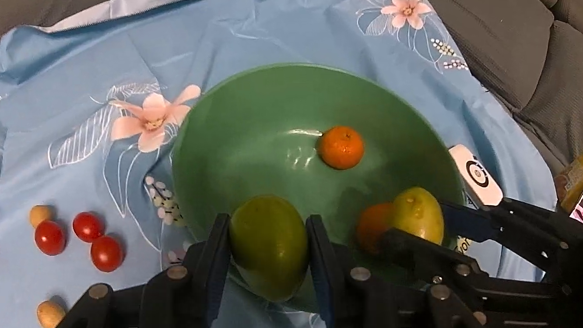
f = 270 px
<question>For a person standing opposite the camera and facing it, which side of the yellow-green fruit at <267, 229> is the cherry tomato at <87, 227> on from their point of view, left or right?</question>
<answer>right</answer>
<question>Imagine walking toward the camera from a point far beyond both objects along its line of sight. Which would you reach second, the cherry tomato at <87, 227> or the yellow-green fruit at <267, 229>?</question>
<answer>the yellow-green fruit</answer>
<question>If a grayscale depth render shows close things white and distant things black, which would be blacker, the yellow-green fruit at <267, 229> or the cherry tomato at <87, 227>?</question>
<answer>the cherry tomato</answer>
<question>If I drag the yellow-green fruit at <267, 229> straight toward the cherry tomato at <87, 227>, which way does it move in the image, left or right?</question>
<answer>left</answer>
